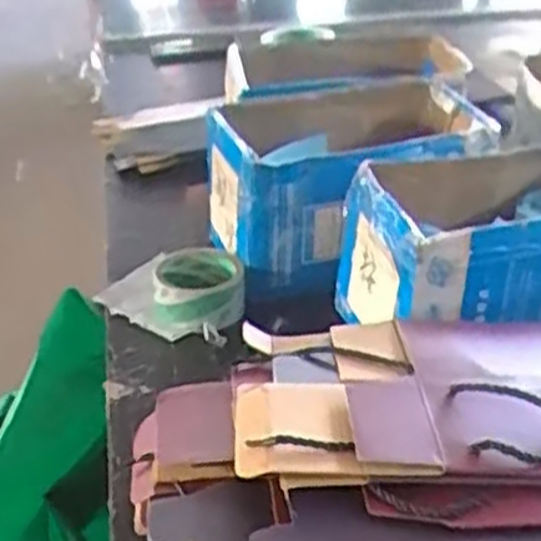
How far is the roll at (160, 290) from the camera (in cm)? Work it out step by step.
Edges: (94, 297), (244, 310)
Physical span ≈ 14.2 cm
Span in pixels = sqrt((244 - 94)^2 + (310 - 297)^2) = 151 px
Focal length ≈ 910 px
Depth = focal length * physical span / span in pixels = 910 * 14.2 / 151 = 85.6 cm
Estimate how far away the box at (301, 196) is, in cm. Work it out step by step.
Edges: (206, 132), (501, 134)
Physical span ≈ 28.8 cm
Span in pixels = sqrt((501 - 206)^2 + (134 - 132)^2) = 295 px
Depth = focal length * physical span / span in pixels = 910 * 28.8 / 295 = 88.8 cm
